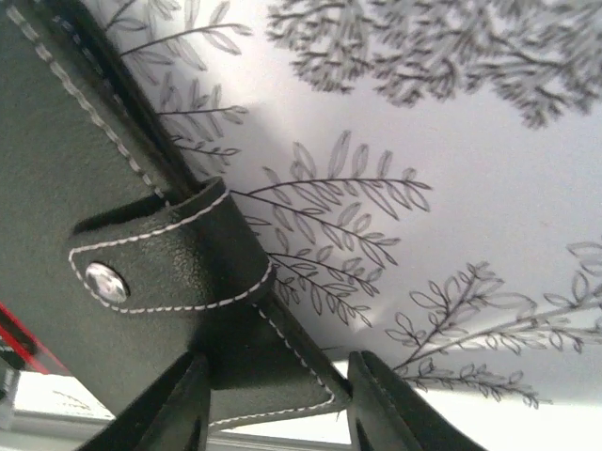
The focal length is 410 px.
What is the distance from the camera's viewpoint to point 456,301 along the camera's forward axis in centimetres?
7.8

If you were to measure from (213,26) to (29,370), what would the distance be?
0.163 m

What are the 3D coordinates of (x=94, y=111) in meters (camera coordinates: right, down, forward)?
(-0.034, -0.019, 0.064)

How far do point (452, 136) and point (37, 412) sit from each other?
0.708ft

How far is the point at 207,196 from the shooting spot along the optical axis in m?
0.069

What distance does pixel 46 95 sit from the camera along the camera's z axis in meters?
0.065

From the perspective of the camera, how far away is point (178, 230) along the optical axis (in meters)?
0.069

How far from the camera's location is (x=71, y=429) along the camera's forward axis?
0.605 feet

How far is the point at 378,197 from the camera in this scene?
0.072 m

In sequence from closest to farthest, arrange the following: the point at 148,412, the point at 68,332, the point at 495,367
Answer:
the point at 148,412 → the point at 495,367 → the point at 68,332

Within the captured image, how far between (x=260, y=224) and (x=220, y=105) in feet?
0.081

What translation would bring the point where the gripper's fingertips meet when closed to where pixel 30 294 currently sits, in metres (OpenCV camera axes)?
(-0.069, -0.016, 0.009)

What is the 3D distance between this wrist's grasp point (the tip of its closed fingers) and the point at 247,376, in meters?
0.010

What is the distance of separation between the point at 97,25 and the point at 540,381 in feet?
0.354

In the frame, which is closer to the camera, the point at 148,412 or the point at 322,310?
the point at 148,412

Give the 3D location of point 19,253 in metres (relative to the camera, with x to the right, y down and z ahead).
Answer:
(-0.068, 0.007, 0.093)

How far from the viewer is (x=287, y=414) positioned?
95 millimetres

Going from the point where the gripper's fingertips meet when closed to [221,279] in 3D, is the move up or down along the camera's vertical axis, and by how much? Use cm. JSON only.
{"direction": "up", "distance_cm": 2.5}

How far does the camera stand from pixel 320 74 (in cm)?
6.3

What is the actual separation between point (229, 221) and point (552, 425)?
0.081 m

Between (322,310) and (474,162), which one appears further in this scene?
(322,310)

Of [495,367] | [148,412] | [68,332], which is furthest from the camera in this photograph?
[68,332]

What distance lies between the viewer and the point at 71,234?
0.265 feet

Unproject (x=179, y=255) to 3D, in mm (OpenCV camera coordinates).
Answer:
(-22, 5, 71)

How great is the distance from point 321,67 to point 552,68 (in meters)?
0.031

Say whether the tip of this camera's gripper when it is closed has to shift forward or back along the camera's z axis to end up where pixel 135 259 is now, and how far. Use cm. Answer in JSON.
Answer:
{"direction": "back", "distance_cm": 2.0}
